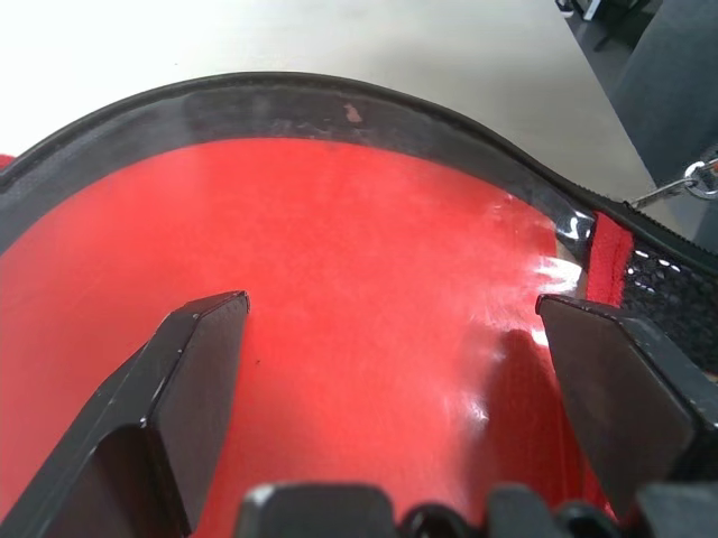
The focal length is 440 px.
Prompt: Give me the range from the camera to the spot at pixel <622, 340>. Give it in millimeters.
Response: 72 mm

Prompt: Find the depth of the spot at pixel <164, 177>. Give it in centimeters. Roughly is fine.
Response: 13 cm

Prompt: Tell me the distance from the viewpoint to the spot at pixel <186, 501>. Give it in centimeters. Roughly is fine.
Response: 7 cm

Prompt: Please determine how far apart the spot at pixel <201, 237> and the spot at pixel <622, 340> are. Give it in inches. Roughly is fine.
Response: 4 in

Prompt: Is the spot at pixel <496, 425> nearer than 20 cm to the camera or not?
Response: yes

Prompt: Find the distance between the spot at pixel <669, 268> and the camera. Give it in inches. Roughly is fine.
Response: 4 in

